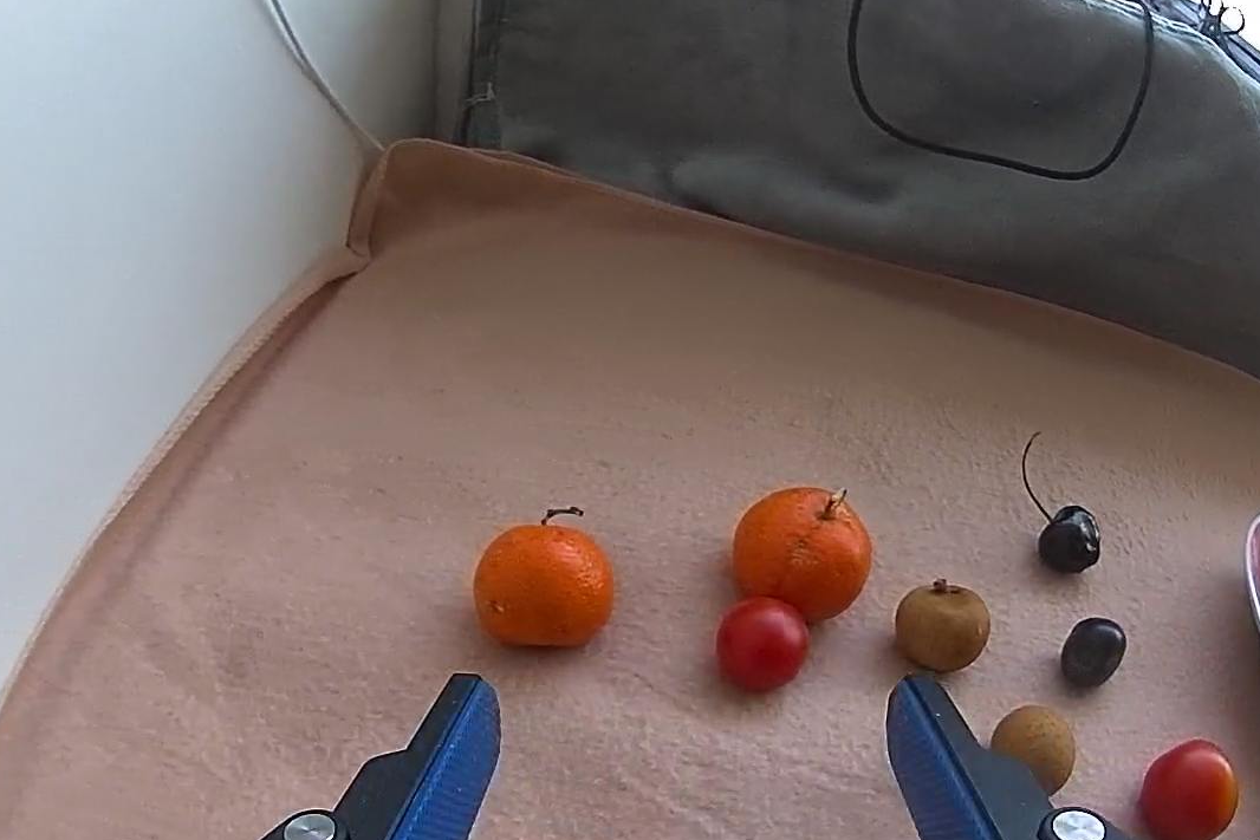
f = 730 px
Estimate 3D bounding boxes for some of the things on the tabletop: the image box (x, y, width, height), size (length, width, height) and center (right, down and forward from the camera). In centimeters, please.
red cherry tomato: [716, 598, 92, 94]; [2.4, 2.0, 1.6]; [3.4, 6.2, 18.6] cm

